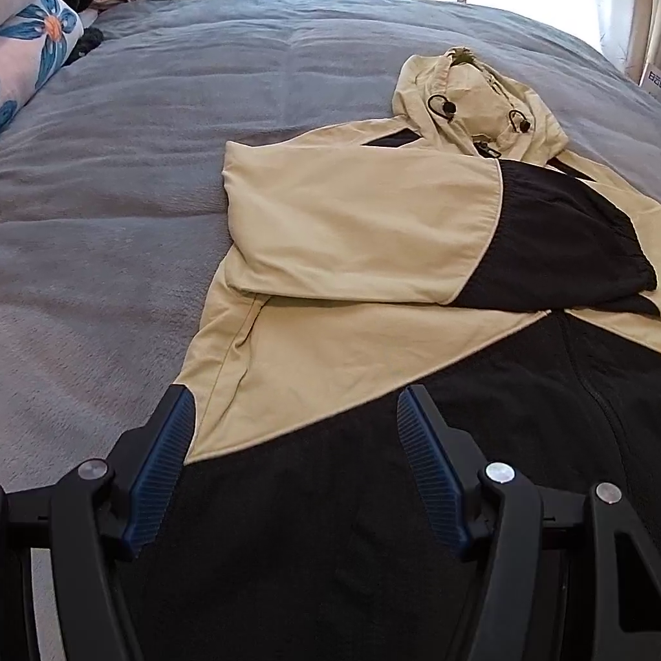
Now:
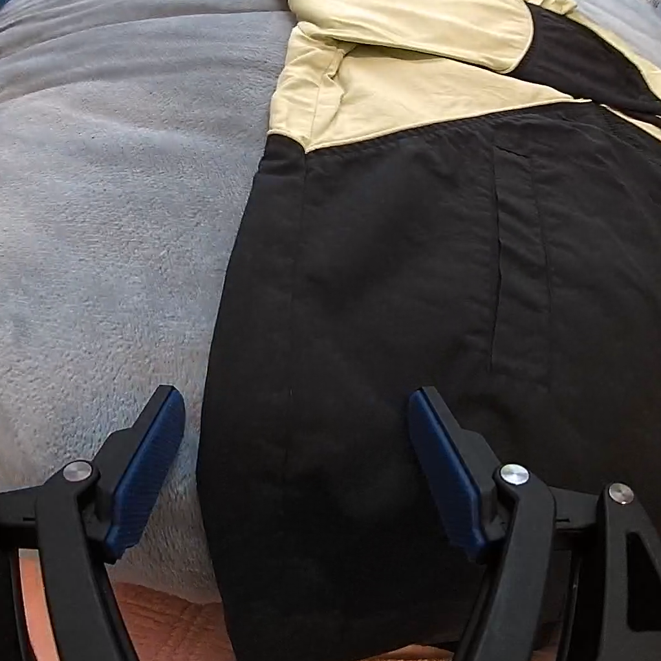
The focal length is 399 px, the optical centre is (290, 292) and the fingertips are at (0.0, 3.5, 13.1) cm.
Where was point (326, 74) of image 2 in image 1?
[234, 343]
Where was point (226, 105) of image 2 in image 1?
[137, 381]
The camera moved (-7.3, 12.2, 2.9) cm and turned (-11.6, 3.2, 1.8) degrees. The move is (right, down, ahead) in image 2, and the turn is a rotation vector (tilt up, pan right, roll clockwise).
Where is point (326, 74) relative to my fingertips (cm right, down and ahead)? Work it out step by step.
In image 1: (234, 343)
Lens distortion: too large to triangulate
Depth by eye ≈ 22.2 cm
Right of the camera ≈ 2.2 cm
Down from the camera ≈ -13.6 cm
Offset = (right, down, depth) - fingertips = (2.2, -13.6, 22.2) - (0.0, 3.5, 13.1) = (2.2, -17.1, 9.1) cm
Would the fingertips close on that exact spot? no
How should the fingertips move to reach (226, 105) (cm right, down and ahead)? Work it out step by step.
In image 1: (137, 381)
Lens distortion: too large to triangulate
Depth by eye ≈ 21.3 cm
Right of the camera ≈ -3.8 cm
Down from the camera ≈ -10.9 cm
Offset = (right, down, depth) - fingertips = (-3.8, -10.9, 21.3) - (0.0, 3.5, 13.1) = (-3.8, -14.4, 8.2) cm
Would the fingertips close on that exact spot? no
